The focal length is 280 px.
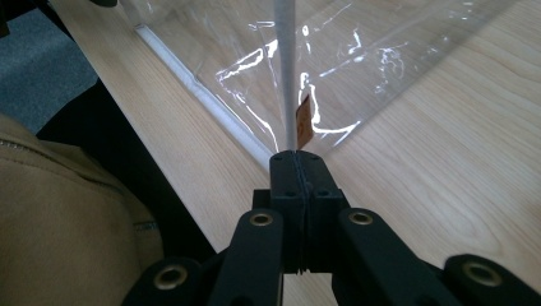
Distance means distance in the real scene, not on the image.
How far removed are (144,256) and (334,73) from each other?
201mm

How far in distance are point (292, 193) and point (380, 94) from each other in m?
0.144

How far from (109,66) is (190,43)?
0.072m

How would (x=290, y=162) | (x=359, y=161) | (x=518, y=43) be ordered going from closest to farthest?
1. (x=290, y=162)
2. (x=359, y=161)
3. (x=518, y=43)

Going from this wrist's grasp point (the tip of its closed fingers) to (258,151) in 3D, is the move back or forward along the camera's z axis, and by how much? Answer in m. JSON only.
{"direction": "forward", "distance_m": 0.073}

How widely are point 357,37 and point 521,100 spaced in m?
0.117

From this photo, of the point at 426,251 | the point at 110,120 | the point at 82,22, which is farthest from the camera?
the point at 110,120

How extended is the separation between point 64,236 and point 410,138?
0.219 m

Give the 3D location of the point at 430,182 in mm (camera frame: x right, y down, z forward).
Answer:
(96, 18, 165)

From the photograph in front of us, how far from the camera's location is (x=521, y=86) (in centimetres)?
18.4

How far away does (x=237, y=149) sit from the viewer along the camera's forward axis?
7.40 inches

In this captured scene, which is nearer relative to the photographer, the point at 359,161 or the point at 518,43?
the point at 359,161

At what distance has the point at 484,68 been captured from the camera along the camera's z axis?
0.633 feet

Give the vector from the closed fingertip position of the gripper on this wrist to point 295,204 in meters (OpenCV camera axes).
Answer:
(-0.002, 0.008, -0.035)

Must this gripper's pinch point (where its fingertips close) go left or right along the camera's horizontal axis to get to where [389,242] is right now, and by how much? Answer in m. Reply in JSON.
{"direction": "right", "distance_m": 0.018}

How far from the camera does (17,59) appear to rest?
1.225 m

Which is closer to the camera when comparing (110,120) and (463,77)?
(463,77)

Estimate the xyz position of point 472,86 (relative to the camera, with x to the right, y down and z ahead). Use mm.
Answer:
(139, -46, 188)

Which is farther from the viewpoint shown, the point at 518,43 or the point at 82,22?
the point at 82,22

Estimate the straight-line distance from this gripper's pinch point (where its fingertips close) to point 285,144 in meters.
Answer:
0.075

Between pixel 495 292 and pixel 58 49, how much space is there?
1.611 m

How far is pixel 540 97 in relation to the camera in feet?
0.589

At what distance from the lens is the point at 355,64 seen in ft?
0.678

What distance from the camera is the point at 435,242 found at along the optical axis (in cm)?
15.1

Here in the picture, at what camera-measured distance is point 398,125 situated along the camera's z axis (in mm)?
182

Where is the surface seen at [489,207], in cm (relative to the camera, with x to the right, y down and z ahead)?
(12.4, 3.1, 15.6)

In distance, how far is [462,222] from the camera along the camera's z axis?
0.154m
